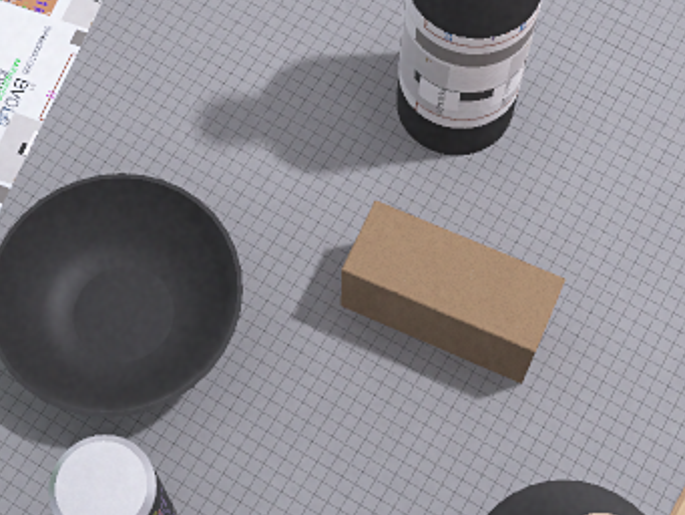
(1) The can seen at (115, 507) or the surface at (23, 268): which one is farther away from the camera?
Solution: The surface at (23, 268) is deeper.
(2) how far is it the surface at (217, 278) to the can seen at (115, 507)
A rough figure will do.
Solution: Approximately 197 mm.
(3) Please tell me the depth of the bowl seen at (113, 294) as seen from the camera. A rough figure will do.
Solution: It's about 884 mm away.
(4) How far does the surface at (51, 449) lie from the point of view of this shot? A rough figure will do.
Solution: Estimated at 854 mm.
